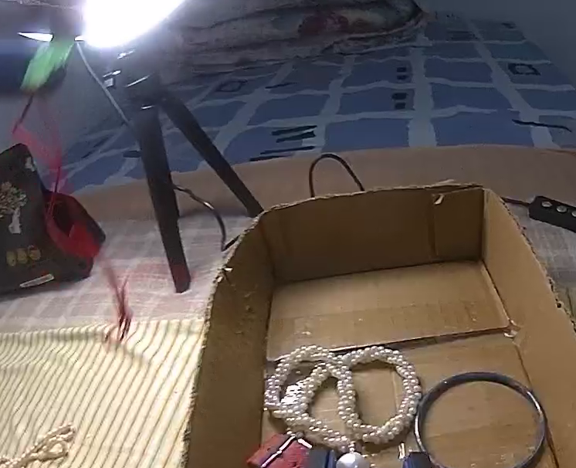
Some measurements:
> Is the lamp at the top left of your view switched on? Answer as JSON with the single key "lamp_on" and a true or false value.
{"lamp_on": true}
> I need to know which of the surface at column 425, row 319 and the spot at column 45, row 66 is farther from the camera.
The surface at column 425, row 319.
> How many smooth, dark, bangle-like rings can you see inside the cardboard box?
One
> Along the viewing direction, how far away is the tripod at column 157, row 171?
Around 0.386 metres.
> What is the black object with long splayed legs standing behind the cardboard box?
A tripod
